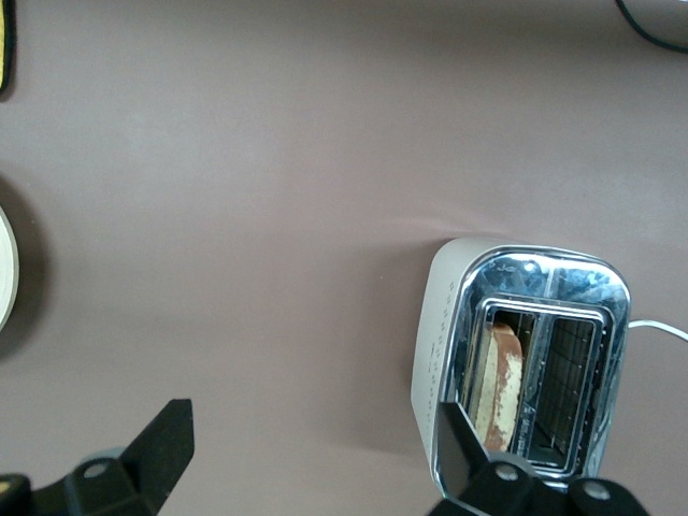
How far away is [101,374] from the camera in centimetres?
56.2

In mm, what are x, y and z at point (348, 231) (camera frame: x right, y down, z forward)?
(3, -36, 534)

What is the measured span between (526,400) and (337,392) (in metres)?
0.261

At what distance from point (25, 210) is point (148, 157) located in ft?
0.599

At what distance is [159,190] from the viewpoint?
21.11 inches

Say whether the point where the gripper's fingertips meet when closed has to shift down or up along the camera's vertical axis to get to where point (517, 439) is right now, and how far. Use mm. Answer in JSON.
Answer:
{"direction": "down", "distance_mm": 102}

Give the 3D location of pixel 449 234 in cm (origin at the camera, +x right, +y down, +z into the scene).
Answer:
(13.2, -3.2, 53.1)

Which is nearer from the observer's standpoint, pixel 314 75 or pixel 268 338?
pixel 314 75

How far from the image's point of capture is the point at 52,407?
1.864 ft

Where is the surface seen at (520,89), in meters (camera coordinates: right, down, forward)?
(0.215, -0.210, 0.511)

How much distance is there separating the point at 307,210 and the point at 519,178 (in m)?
0.270

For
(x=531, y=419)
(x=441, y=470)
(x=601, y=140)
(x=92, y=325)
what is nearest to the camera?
(x=441, y=470)

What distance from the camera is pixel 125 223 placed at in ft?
1.777

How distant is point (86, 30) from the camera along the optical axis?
520mm

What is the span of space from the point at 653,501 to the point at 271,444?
51.7cm

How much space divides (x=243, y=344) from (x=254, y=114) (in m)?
0.298

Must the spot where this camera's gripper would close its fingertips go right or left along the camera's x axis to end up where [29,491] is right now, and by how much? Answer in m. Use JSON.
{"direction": "left", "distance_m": 0.068}

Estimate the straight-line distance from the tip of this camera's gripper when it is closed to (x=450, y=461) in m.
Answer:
0.055

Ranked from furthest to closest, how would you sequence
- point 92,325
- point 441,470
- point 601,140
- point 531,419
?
point 92,325, point 601,140, point 531,419, point 441,470

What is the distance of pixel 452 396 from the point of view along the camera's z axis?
0.367 m

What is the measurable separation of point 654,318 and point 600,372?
249 millimetres

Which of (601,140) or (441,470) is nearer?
(441,470)

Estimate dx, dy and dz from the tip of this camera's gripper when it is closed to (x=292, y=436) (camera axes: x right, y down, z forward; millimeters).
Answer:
(-62, 181, 398)

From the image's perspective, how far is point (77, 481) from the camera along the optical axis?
10.0 cm

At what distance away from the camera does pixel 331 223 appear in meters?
0.533

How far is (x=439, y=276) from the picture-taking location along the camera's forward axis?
0.463 metres
